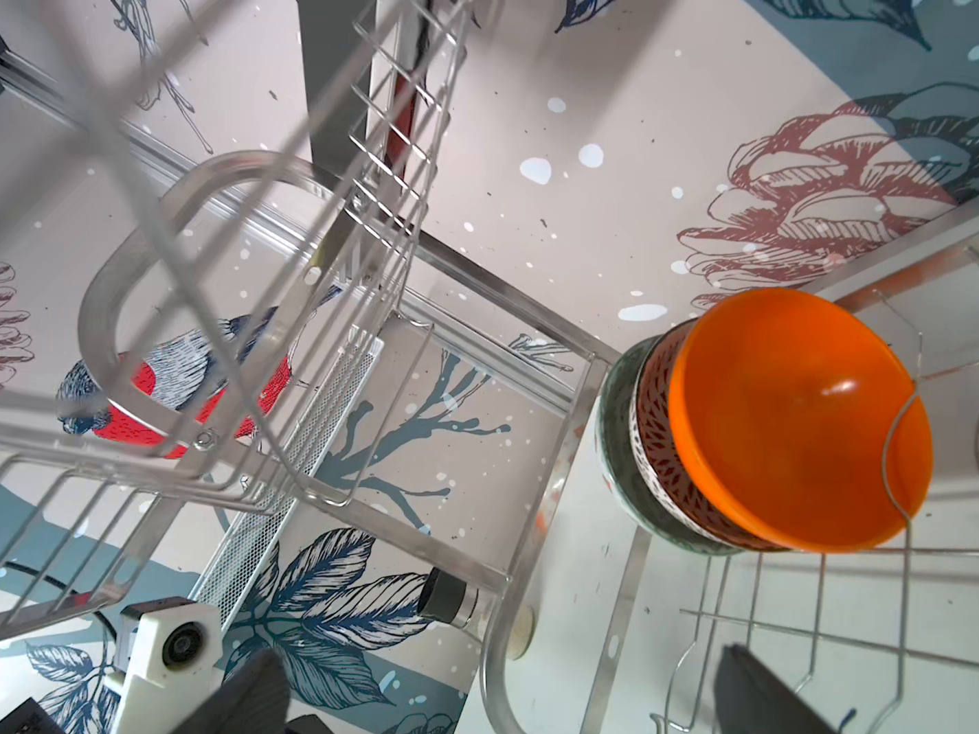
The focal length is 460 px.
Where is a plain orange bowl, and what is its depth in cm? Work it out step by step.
Location: (789, 390)
Opposite edges: (782, 544), (796, 291)
Size in the image = √((796 − 782)² + (544 − 291)²) = 253 px
Real size ≈ 11.4 cm
Depth = focal length × real size / size in the image = 460 × 11.4 / 253 = 20.7 cm
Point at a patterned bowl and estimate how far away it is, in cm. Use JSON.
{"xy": [657, 459], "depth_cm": 21.7}
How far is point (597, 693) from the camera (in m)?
0.262
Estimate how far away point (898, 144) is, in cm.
30.7
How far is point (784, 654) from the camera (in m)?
0.262
